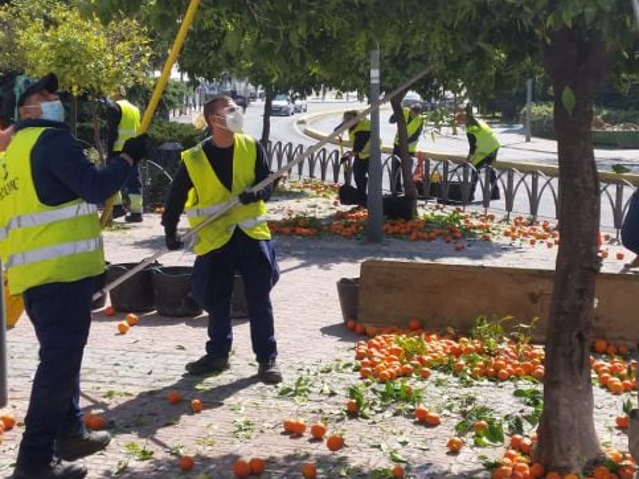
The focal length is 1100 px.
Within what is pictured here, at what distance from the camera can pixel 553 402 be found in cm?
547

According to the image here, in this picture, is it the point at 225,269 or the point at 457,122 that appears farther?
the point at 457,122

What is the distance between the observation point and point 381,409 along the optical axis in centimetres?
669

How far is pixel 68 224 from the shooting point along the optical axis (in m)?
5.55

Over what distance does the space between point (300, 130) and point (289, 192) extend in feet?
83.9

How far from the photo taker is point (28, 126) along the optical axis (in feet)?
18.4

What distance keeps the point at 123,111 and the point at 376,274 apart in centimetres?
415

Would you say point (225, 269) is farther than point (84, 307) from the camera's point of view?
Yes

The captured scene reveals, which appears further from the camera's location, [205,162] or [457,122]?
[457,122]

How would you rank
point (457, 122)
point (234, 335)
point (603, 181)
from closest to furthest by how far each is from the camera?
point (234, 335) → point (457, 122) → point (603, 181)

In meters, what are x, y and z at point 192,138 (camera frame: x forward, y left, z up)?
(18.81, 2.14, 1.72)

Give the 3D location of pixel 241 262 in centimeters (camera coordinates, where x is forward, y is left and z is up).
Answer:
(745, 52, -15)

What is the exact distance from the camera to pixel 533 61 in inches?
242

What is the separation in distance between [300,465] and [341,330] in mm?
3299

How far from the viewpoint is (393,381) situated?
7.14 m

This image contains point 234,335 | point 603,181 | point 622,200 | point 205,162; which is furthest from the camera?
point 603,181

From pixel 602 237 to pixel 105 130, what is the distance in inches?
426

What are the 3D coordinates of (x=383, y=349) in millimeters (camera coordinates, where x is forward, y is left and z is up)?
(7780, -453, -782)

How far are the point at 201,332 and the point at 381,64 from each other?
575 cm

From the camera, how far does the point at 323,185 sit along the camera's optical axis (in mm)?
20693

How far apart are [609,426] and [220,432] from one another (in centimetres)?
224

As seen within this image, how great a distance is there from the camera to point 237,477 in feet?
18.3

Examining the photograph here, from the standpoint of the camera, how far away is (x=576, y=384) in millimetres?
5448
